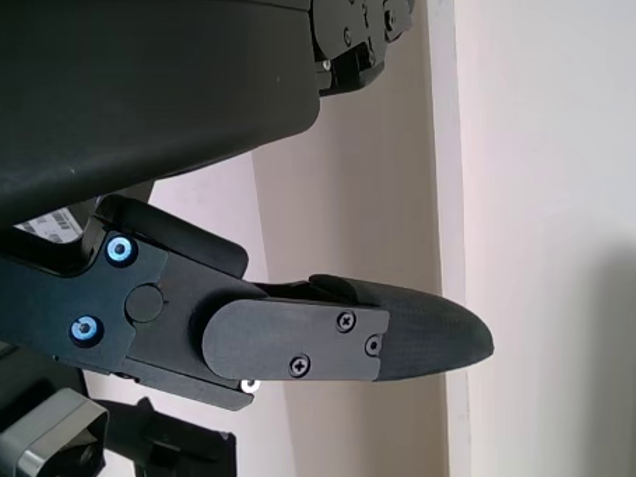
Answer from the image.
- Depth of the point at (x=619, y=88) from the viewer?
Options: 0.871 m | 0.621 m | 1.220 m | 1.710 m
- 0.621 m
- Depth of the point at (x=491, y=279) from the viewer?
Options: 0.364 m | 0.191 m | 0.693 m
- 0.693 m
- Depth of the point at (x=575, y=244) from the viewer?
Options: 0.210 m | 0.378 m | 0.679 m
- 0.679 m
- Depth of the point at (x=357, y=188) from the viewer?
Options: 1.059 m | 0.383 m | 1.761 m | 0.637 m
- 0.637 m
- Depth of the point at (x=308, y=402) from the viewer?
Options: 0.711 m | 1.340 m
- 0.711 m
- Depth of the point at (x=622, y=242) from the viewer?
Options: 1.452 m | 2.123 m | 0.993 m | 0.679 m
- 0.679 m
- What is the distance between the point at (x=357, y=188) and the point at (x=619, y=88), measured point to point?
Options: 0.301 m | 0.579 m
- 0.301 m
